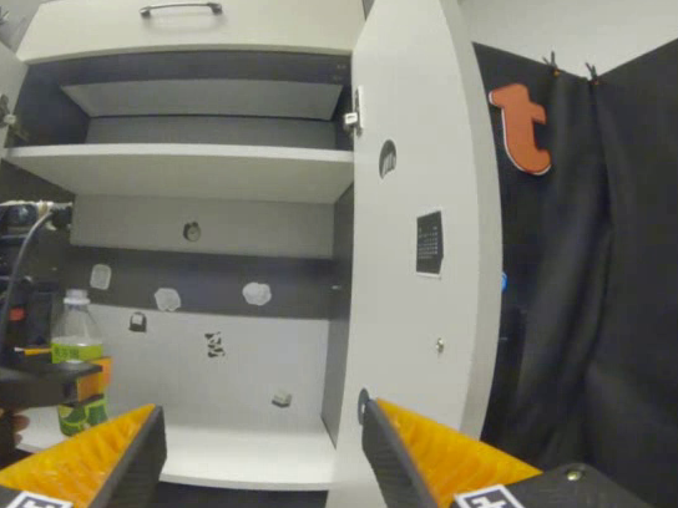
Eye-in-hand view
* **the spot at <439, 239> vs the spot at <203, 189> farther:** the spot at <203, 189>
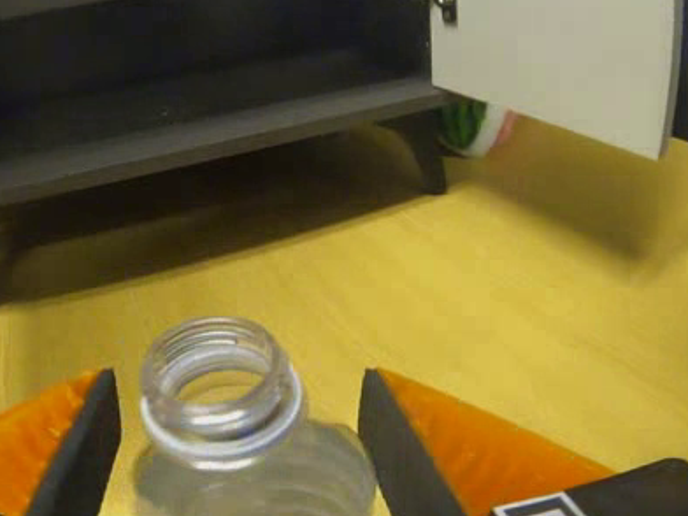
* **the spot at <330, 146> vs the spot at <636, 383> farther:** the spot at <330, 146>
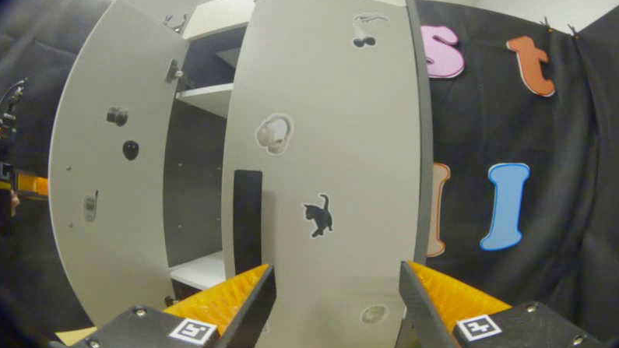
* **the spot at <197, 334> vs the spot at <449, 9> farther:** the spot at <449, 9>
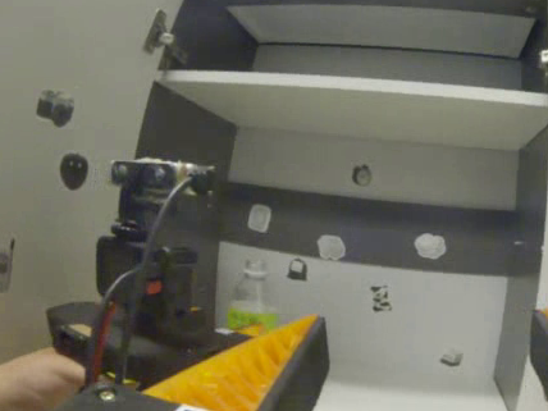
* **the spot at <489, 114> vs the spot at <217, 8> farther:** the spot at <217, 8>
